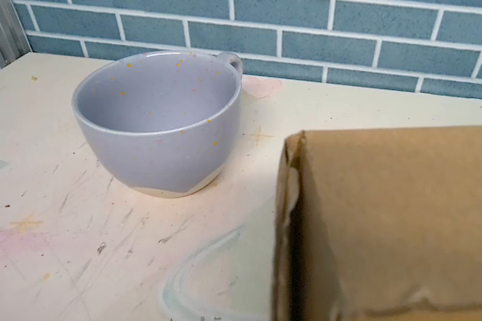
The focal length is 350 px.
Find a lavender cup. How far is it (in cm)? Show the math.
Position in the image: (156, 106)
Edges: (153, 194), (158, 51)
Size in pixels = √((158 − 153)² + (194 − 51)²) = 143 px
True size ≈ 12.2 cm
Distance = focal length × true size ÷ size in pixels = 350 × 12.2 ÷ 143 = 29.9 cm
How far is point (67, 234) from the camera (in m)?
0.258
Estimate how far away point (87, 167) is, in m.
0.312
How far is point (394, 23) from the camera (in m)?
0.432
